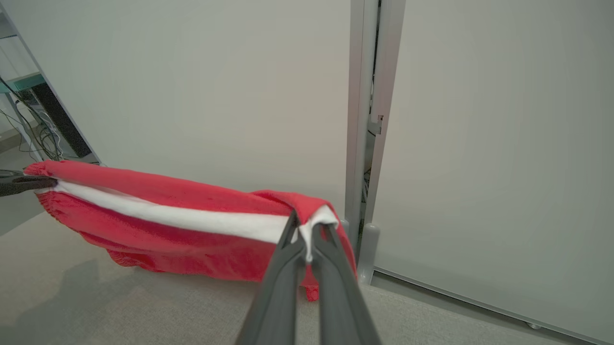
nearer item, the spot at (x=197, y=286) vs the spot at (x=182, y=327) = the spot at (x=182, y=327)
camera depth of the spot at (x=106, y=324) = 32.7 centimetres
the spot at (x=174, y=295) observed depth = 36.0 centimetres
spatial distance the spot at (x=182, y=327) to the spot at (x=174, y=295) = 6.8 centimetres
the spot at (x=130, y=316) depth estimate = 33.6 centimetres
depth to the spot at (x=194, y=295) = 35.6 centimetres
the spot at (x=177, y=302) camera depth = 34.7 centimetres
